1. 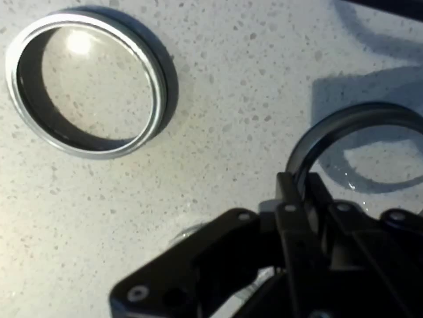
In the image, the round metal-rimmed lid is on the left.
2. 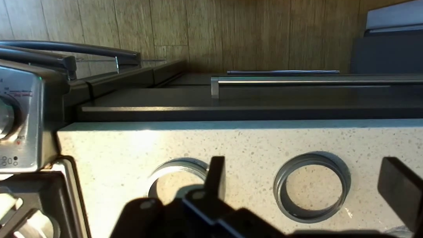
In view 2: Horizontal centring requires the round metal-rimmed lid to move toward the left.
